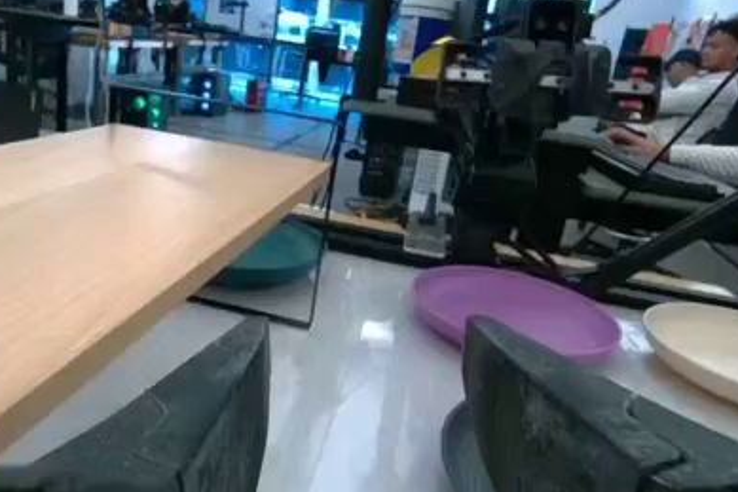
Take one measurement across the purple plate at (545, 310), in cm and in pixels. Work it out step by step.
Real span ≈ 18.9 cm
Edge pixels: (414, 298), (617, 324)
Span in the image = √((617 − 414)² + (324 − 298)²) = 205 px
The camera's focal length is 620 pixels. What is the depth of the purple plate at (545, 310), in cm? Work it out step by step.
Depth = focal length × real span / span in the image = 620 × 18.9 / 205 = 57.2 cm
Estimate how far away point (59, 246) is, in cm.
26.3
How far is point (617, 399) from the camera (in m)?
0.07
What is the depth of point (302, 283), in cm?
63.9
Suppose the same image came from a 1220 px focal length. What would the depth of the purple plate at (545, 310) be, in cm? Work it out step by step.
Depth = focal length × real span / span in the image = 1220 × 18.9 / 205 = 112.5 cm
